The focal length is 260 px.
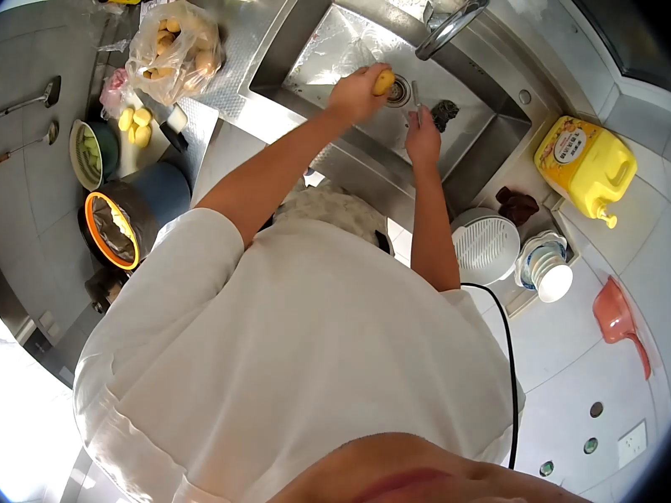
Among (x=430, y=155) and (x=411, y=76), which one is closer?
(x=430, y=155)

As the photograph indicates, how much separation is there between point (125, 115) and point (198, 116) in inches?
11.05

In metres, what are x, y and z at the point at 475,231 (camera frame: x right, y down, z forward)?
(0.384, -0.054, 0.632)

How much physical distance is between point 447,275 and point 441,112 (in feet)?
1.597

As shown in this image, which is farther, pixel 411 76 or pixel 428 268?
pixel 411 76

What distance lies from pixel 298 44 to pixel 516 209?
0.740m

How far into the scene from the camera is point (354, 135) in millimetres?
701

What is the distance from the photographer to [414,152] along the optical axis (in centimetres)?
48.1

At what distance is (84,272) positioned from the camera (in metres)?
0.785

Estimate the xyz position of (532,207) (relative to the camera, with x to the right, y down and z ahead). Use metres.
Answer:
(0.535, -0.113, 0.540)

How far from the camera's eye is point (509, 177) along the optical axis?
55.0 centimetres

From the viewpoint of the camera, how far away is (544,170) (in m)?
0.453

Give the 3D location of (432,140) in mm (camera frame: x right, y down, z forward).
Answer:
(199, -220, 460)

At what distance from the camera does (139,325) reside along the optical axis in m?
0.155

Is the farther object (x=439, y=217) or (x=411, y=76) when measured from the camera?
(x=411, y=76)

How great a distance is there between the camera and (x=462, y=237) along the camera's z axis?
64.5cm

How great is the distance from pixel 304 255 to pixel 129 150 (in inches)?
30.84

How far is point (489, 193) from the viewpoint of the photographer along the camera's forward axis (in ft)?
1.920

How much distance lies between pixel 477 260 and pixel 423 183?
34.4 cm

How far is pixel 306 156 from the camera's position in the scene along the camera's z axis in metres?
0.378

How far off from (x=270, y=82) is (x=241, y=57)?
13.3 centimetres
